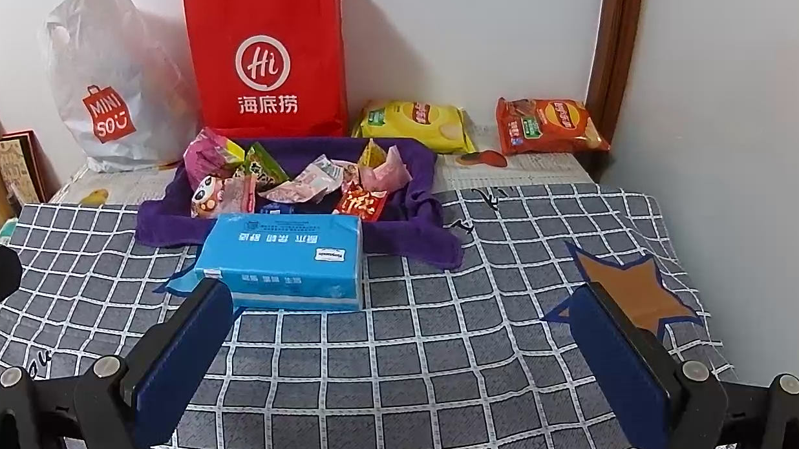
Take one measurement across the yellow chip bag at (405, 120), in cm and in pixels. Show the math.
Actual size ≈ 17.4 cm
Edges: (361, 112), (469, 134)
Size in the image = sqrt((469 - 361)^2 + (134 - 112)^2) = 110 px
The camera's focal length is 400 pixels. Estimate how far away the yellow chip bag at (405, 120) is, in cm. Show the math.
Distance = focal length * actual size / size in the image = 400 * 17.4 / 110 = 63.3 cm
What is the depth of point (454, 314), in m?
0.359
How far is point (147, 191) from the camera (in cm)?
51.2
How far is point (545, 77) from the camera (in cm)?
68.5
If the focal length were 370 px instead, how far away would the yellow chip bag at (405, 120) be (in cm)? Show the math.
Distance = focal length * actual size / size in the image = 370 * 17.4 / 110 = 58.5 cm
